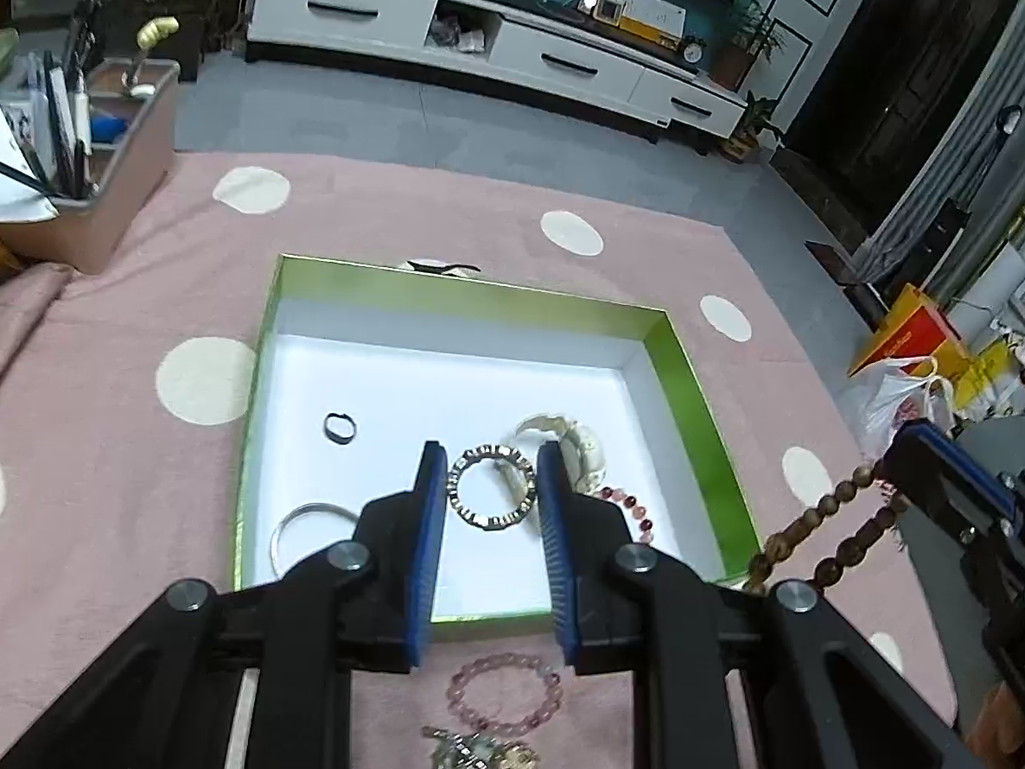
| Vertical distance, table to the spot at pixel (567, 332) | 4.0 cm |
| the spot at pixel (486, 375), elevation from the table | 0.0 cm |
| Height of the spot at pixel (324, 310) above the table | 3.1 cm |
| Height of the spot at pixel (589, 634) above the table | 21.5 cm |
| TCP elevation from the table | 17.3 cm |
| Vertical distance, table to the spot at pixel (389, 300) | 4.9 cm |
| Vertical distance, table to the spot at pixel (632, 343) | 3.7 cm |
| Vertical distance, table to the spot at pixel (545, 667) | 0.0 cm |
